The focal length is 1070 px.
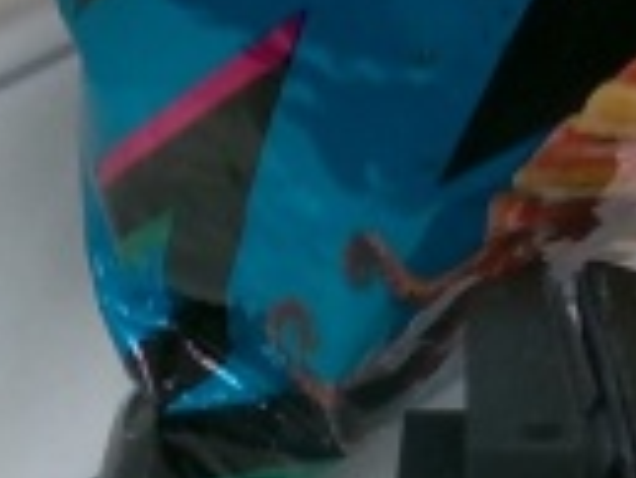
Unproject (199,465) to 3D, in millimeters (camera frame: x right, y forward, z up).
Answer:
(-10, 97, -20)

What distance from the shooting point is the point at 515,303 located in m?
0.09

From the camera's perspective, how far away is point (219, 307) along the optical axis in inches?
3.56

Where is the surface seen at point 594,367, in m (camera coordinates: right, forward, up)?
(0.023, 0.087, -0.011)

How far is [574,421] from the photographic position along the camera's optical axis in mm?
77

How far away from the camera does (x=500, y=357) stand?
0.08 metres

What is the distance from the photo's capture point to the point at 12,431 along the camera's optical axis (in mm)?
131

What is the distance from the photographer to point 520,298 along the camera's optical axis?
91 mm

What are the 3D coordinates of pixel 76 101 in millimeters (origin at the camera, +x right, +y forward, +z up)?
(-32, 152, 19)

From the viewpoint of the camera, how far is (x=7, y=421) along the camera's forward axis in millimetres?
131

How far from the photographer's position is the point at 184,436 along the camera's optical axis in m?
0.10

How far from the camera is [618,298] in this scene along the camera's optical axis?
0.306ft
